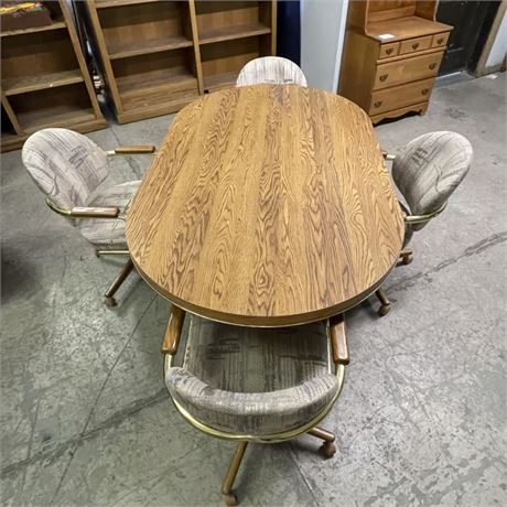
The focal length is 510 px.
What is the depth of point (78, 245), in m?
2.83
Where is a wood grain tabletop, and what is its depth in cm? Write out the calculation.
Location: (266, 208)
Opposite edges: (127, 230), (391, 189)
Span in the image = sqrt((391 - 127)^2 + (230 - 189)^2) = 267 px
Physical span: about 95.5 cm
Depth = focal length * physical span / span in the image = 510 * 95.5 / 267 = 182.4 cm
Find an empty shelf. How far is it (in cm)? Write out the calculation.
Location: (147, 46)
Opposite edges: (108, 52), (191, 41)
Span in the image = sqrt((191 - 108)^2 + (52 - 41)^2) = 84 px
Physical span: about 60.4 cm
Depth = focal length * physical span / span in the image = 510 * 60.4 / 84 = 366.7 cm
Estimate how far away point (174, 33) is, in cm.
389.5
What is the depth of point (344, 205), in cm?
183.0
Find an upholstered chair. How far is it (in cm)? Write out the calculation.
Location: (425, 182)
Opposite edges: (379, 314), (445, 131)
Span in the image = sqrt((445 - 379)^2 + (314 - 131)^2) = 195 px
Physical span: about 78.6 cm
Depth = focal length * physical span / span in the image = 510 * 78.6 / 195 = 205.6 cm
